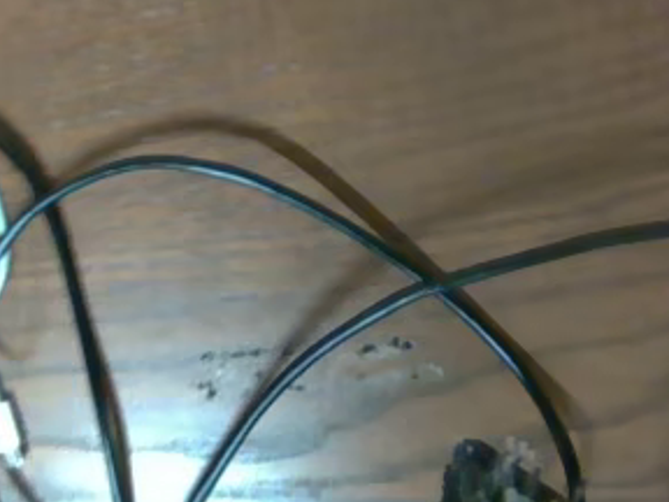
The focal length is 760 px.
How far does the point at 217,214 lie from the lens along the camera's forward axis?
25.0cm

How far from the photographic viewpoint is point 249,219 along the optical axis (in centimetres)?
25.0

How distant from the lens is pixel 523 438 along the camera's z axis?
0.845 ft

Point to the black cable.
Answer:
[217,168]

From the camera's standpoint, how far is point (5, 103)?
24.6cm

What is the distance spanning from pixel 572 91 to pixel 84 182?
155mm

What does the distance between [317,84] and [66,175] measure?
3.54 inches

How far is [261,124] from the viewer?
0.25 meters

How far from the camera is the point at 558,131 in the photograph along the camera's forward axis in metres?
0.25

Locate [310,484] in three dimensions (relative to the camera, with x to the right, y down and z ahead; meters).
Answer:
(-0.009, 0.080, 0.261)

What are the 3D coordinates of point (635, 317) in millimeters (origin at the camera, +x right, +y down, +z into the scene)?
(89, 20, 252)

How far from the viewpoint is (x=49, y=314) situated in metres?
0.26

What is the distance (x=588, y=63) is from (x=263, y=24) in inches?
3.85

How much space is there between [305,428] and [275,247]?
0.06 meters

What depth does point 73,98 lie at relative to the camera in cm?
24.5
